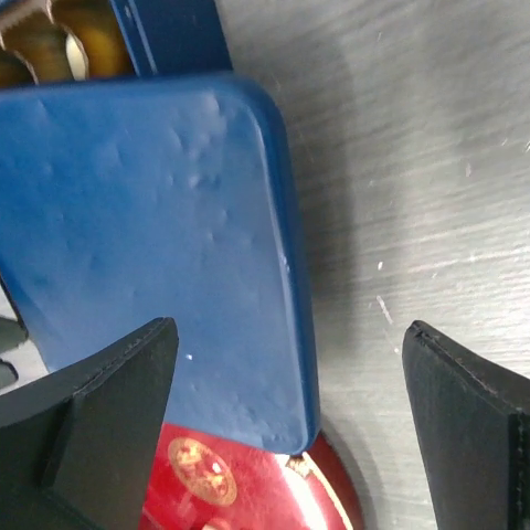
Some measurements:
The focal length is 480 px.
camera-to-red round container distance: 40 centimeters.
